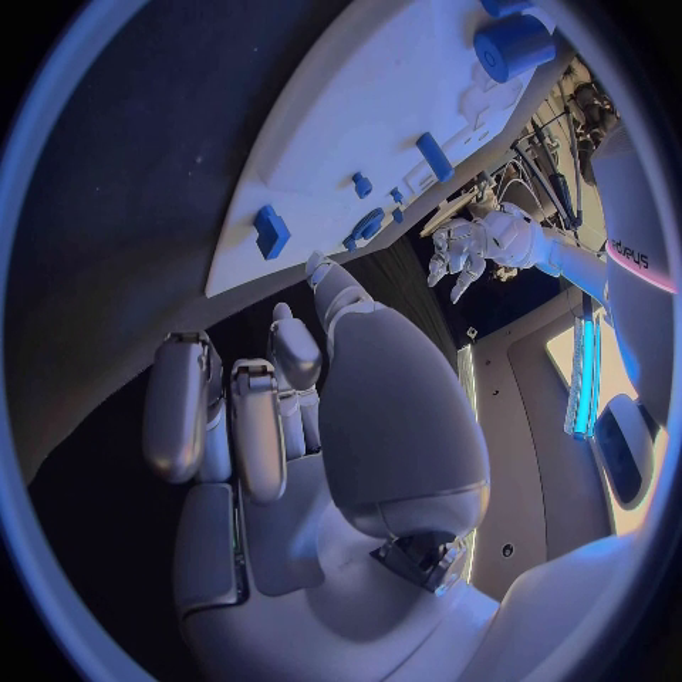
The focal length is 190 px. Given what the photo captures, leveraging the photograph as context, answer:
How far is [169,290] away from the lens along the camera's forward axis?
0.113 meters

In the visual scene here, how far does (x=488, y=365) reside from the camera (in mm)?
2104

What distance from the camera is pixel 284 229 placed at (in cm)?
12.0

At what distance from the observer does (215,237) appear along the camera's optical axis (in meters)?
0.112

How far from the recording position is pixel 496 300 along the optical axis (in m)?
2.302

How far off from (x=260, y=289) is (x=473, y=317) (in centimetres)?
330.8

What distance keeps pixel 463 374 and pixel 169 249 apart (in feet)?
9.937

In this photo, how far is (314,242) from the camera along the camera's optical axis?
0.782 feet

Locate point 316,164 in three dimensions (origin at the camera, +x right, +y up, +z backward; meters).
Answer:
(-0.011, 0.080, -0.092)

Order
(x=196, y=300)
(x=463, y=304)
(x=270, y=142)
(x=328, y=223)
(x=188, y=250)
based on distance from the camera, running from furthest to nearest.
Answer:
(x=463, y=304)
(x=328, y=223)
(x=196, y=300)
(x=188, y=250)
(x=270, y=142)

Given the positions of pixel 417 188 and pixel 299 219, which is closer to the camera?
pixel 299 219

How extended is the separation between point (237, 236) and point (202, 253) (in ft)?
0.093

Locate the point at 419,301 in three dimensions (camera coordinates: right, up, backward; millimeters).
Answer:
(958, 352, -2056)

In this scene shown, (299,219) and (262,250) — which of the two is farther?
(299,219)

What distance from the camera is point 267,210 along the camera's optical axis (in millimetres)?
116

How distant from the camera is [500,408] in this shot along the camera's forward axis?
152.3cm

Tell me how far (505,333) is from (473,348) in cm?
54.6

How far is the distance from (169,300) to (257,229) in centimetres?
8.9

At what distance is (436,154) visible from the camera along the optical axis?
11.9 cm

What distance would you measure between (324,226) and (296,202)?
8.2 cm

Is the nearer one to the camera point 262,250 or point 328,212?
point 262,250

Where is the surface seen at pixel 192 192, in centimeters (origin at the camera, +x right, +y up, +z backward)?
(-7.4, 6.1, -7.1)

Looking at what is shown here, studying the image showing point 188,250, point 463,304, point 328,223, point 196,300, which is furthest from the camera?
point 463,304
